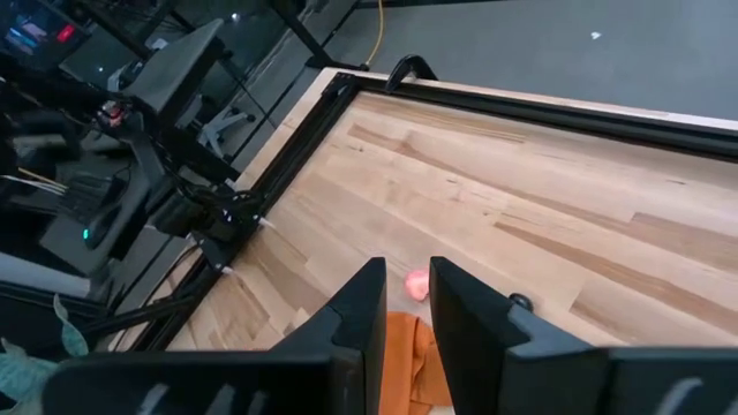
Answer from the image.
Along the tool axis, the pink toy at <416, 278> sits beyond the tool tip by 10.7 in.
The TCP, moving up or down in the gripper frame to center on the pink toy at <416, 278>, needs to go 6.6 in down.
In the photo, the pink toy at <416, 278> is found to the right of the gripper.
